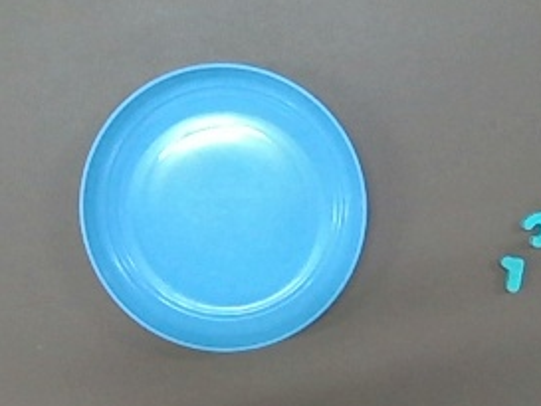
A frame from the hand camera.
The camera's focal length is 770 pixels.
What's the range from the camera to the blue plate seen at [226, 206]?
21.7 in
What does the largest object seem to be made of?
Smooth, glossy plastic
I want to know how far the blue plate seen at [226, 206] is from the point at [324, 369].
5.5 in
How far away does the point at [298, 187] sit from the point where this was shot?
21.7 in
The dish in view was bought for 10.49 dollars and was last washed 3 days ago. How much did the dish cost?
The dish cost 10.49 dollars.
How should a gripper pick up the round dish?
Grip it gently by its raised rim and keep it level as it lifts.
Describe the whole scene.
A round blue plate with nothing on it rests on a plain, dark grey-brown surface. At the right edge are small turquoise pieces, one of them shaped like a 1 or a 7 and another curved and cut off by the edge of the photo.
